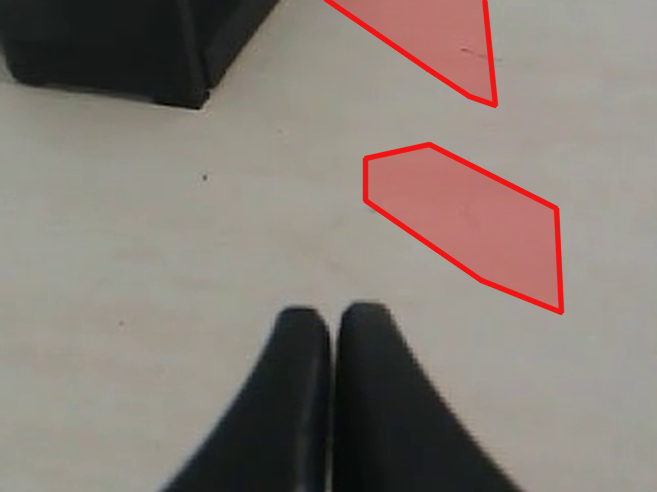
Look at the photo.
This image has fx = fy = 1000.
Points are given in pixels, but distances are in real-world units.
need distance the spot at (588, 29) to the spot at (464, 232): 15.6cm
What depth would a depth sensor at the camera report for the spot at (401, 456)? 8.6cm
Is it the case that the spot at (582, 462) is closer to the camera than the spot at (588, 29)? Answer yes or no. yes
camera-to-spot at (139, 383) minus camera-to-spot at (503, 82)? -10.4cm
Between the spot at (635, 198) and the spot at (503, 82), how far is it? 9.4cm
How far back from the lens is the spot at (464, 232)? 38.7cm
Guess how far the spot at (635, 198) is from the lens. 39.1cm
